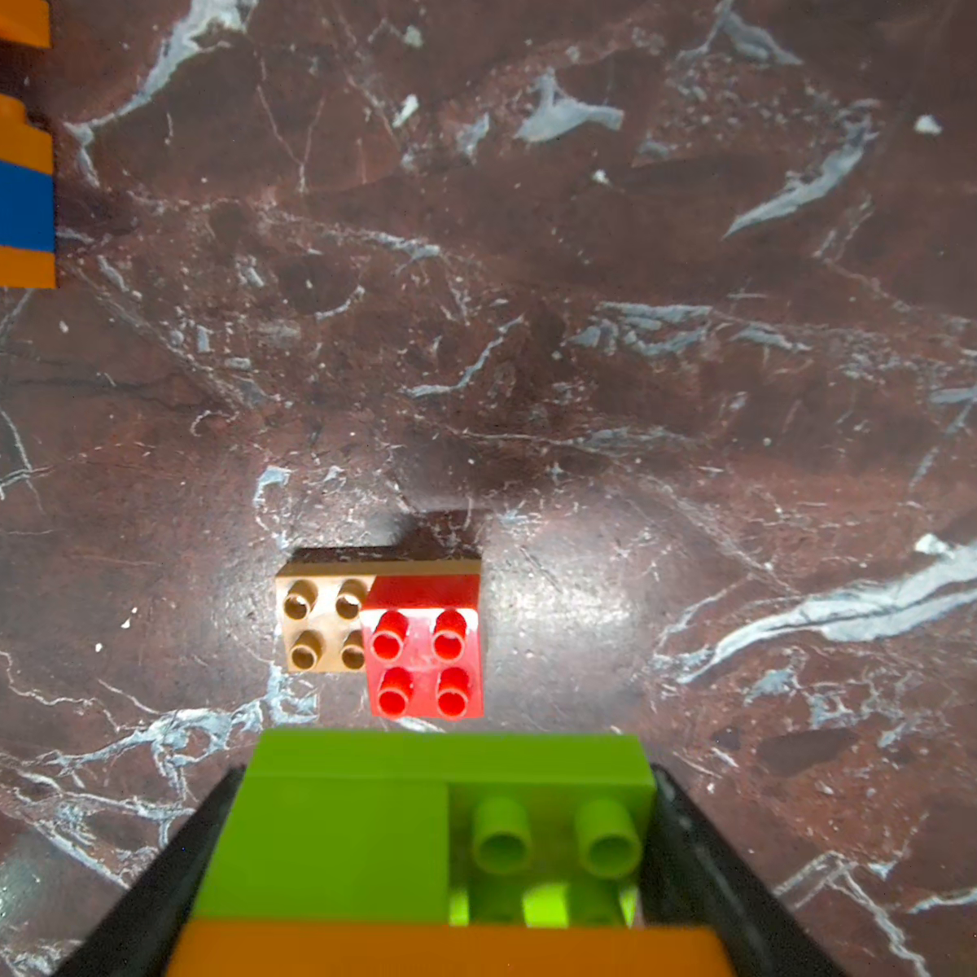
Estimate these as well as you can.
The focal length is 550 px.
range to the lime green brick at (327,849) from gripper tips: 0.026 m
